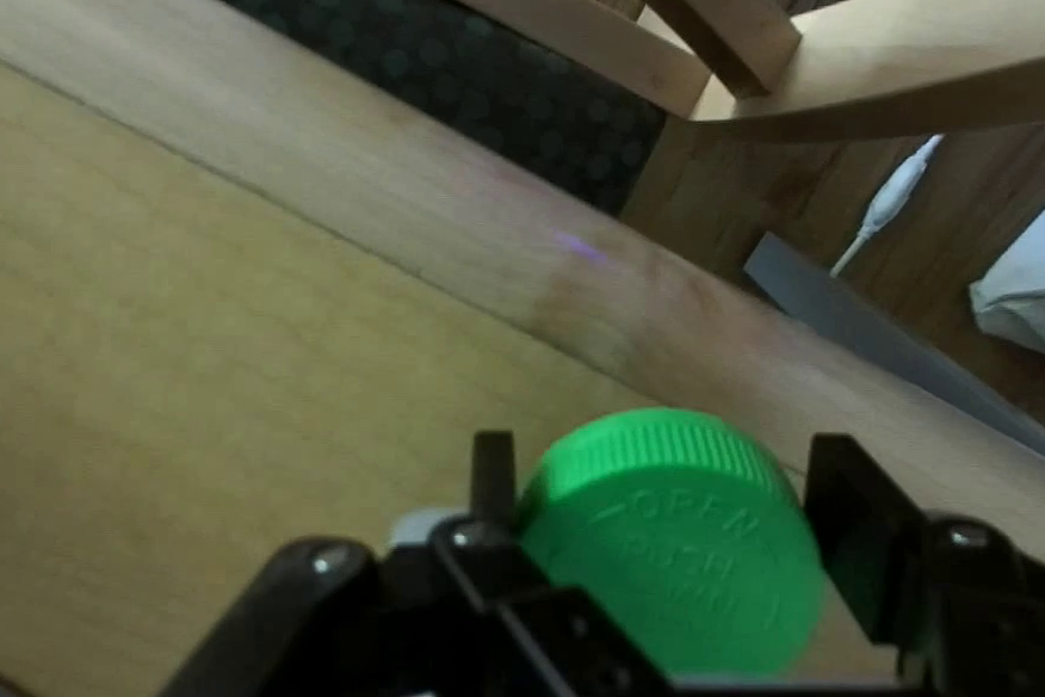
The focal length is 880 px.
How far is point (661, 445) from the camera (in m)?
0.15
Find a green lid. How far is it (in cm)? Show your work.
Pixel: (673, 563)
Edge pixels: (560, 438), (809, 637)
Span in the image = √((809 − 560)² + (637 − 438)²) = 319 px
Actual span ≈ 5.8 cm
Depth = focal length × actual span ÷ span in the image = 880 × 5.8 ÷ 319 = 16.0 cm
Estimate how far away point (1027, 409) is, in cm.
104.4
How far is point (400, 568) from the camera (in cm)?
12.4
